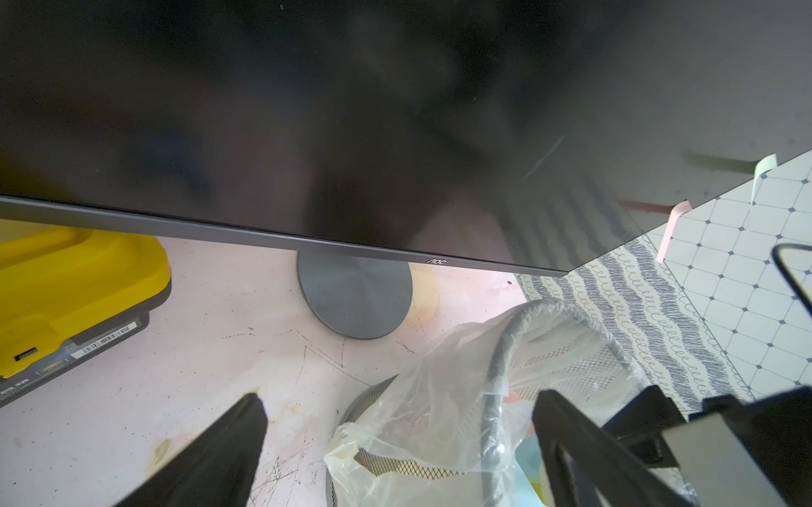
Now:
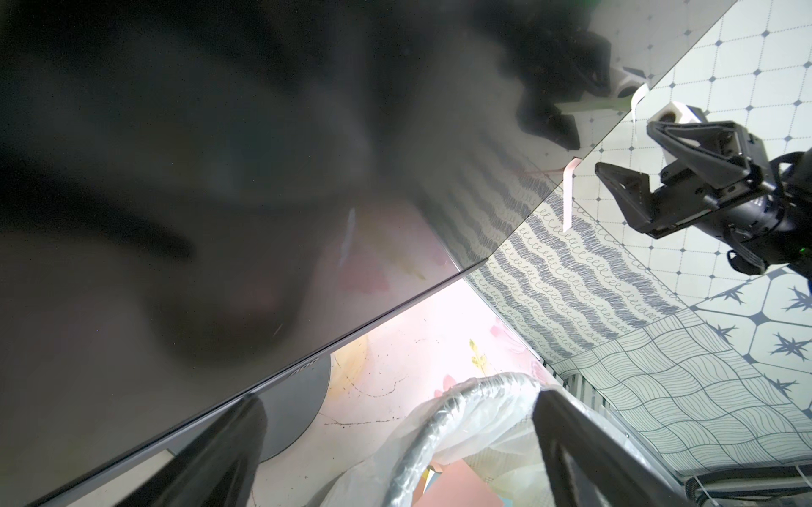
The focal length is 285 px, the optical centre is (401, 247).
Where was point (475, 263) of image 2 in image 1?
[559, 268]
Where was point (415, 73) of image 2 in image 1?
[642, 68]
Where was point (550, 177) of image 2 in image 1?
[659, 207]
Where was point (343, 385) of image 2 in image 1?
[414, 323]
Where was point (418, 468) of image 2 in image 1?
[535, 313]
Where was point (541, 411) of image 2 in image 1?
on the gripper
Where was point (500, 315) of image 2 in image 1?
hidden
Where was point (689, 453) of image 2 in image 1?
out of view
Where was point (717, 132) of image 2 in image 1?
out of view
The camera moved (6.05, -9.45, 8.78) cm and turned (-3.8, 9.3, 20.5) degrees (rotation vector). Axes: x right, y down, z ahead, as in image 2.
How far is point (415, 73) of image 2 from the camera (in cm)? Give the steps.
Same point in image 1: (642, 68)
Lens distortion: small, but non-square pixels can throw off triangulation
Depth ≈ 7.7 cm
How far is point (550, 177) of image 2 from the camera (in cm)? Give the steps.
Same point in image 1: (659, 207)
Lens distortion: small
With the camera's turn undone = (659, 207) rotated by (3.8, -9.3, -20.5) degrees = (561, 121)
Disparity in y = 121 − 177 = -56 px
Pixels from centre = 121 − 247 = -126 px
Depth = (focal length × move down − pixels from centre × move ahead) ÷ disparity = (285 × (-9.45) − (-126) × 8.78) ÷ (-56) = (-2693.25 − (-1106.28)) ÷ (-56) = -1586.97 ÷ (-56) = 28.3 cm
